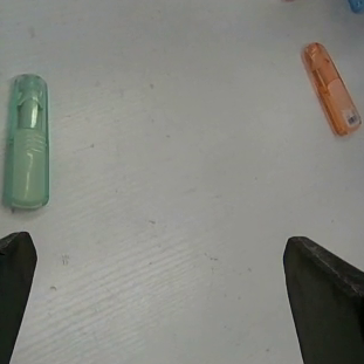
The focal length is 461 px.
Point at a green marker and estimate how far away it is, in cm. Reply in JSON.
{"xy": [27, 141], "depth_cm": 28.4}
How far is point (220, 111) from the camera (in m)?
0.361
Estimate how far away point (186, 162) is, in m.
0.344
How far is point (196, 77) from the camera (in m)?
0.354
